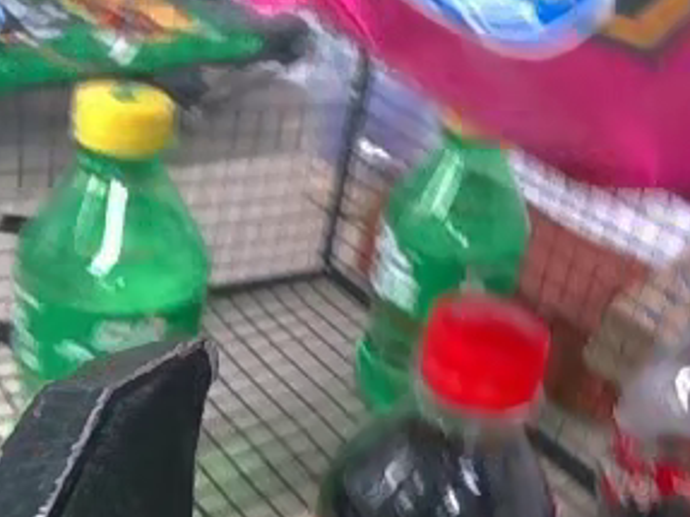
1. Straight-line distance, point (97, 491) to point (503, 183)? Answer in m.
approx 0.318 m
2. Relative to the camera, is point (373, 510) nearer than point (126, 138)? Reply YES or NO.
YES
3. What is the true 3D distance from point (364, 498) to point (126, 138)? Answer in m.
Straight line: 0.133 m.
